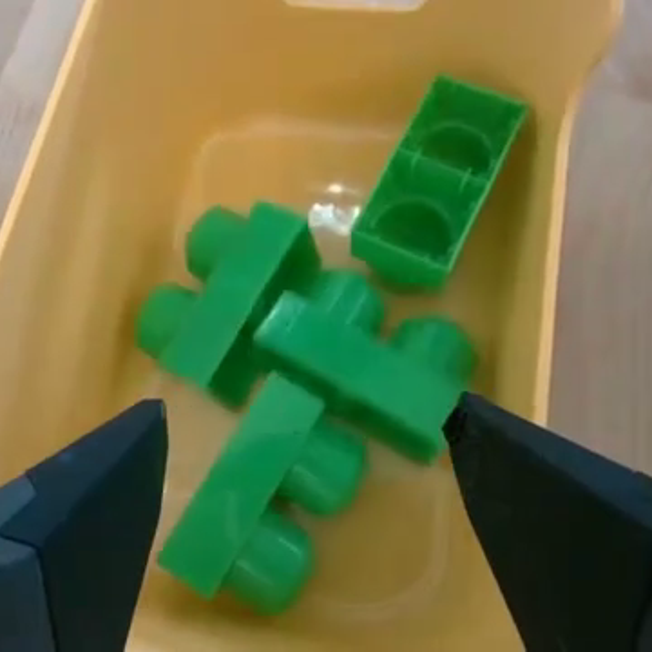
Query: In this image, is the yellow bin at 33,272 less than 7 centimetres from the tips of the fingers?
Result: No
